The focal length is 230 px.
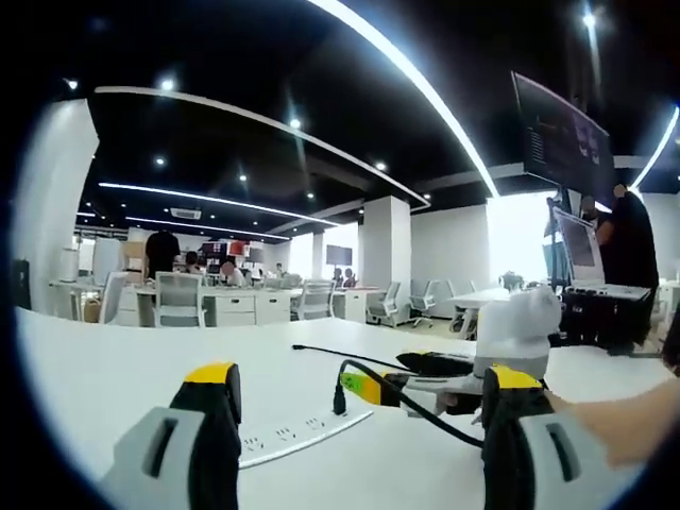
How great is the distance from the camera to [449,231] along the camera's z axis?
16.322ft

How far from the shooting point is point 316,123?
2.60m

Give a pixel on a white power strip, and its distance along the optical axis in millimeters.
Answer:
[303, 434], 200 millimeters

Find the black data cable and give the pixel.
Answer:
(420, 409)

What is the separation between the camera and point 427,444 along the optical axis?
0.18m

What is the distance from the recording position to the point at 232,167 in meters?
3.42

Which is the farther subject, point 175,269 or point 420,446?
point 175,269

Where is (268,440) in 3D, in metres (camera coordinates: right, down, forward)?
(-0.101, 0.202, 0.176)

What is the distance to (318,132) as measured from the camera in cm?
279.2

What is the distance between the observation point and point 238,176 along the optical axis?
3.82 meters

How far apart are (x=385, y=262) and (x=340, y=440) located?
13.664 feet

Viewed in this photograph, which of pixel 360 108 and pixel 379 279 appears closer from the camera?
pixel 360 108

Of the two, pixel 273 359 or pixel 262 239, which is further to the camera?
pixel 262 239

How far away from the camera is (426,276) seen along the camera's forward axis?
5313mm

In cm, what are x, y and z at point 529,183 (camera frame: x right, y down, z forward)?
(341.9, -153.2, 329.1)

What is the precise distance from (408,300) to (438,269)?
1.21 metres

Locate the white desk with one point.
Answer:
(96,367)

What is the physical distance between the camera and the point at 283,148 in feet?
10.23

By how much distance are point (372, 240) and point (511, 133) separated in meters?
3.32

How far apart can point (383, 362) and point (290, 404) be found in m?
0.24
